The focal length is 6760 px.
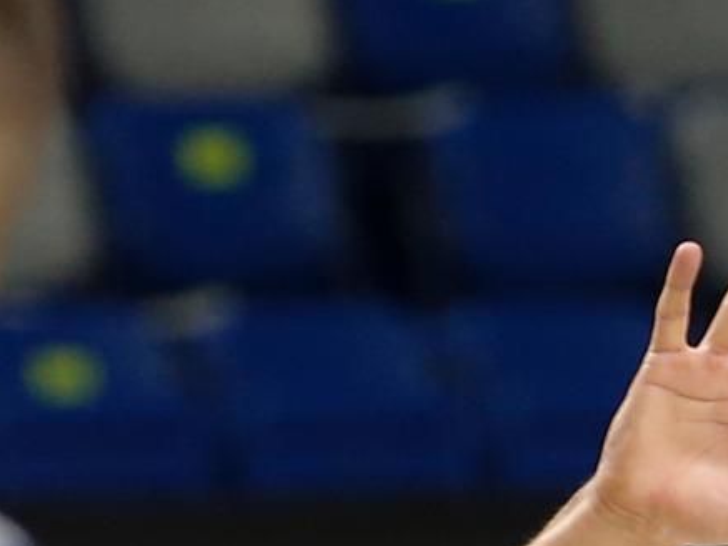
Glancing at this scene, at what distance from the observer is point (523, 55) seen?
59.4ft

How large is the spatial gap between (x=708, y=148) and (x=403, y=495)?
415cm

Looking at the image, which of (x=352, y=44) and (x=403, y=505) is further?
(x=352, y=44)

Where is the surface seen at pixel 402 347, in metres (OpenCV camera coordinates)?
(0.09, 0.17, 15.66)

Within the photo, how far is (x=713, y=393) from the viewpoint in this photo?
626 centimetres

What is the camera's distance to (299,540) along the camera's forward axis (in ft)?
43.4

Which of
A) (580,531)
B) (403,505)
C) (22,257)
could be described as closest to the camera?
(580,531)

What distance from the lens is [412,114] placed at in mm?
17464

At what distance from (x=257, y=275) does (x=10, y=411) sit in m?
1.91

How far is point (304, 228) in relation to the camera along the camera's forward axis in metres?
16.6

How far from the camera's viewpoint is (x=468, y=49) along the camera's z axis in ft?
59.0

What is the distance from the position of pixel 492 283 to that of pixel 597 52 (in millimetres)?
1991

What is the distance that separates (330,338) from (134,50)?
2224 mm

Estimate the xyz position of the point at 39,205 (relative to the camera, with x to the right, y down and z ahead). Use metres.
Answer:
(-0.77, -0.16, 16.03)

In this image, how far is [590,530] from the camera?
6.13m

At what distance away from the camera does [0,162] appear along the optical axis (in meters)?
3.10

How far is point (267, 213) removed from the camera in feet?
54.3

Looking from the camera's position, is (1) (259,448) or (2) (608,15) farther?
(2) (608,15)

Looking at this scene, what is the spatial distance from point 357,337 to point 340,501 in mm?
2284

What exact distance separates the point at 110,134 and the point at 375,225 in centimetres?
182

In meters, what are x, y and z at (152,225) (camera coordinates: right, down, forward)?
(-0.51, -0.11, 16.36)

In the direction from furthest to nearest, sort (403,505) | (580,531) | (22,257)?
(22,257)
(403,505)
(580,531)
